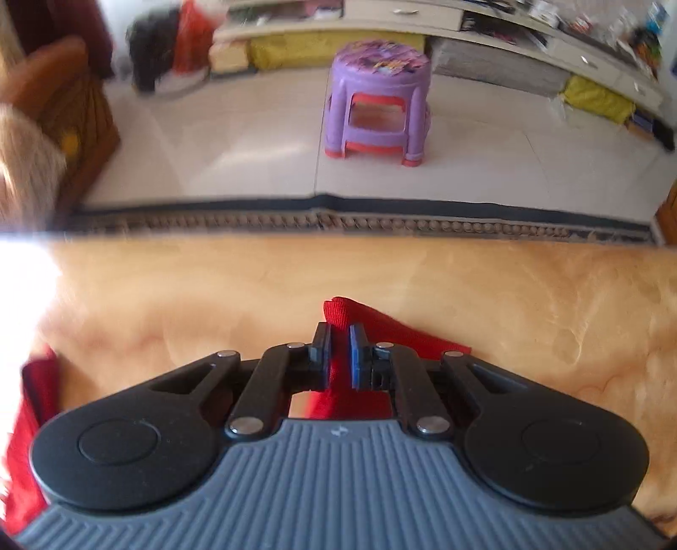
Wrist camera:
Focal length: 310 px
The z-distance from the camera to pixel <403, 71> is 66.6 cm.
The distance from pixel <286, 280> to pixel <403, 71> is 70.4 cm.
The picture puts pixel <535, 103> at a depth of 116.3 cm.
